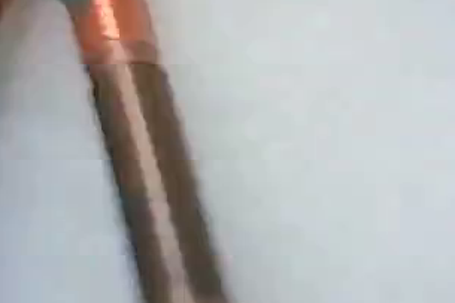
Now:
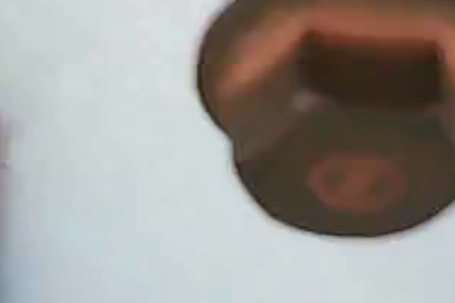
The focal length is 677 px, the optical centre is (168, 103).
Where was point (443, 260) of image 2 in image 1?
out of view
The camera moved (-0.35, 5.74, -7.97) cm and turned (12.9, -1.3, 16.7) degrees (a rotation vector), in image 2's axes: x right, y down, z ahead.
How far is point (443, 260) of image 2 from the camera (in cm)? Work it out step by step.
Match in image 1: out of view, so can't triangulate
Depth by eye ≈ 27.8 cm
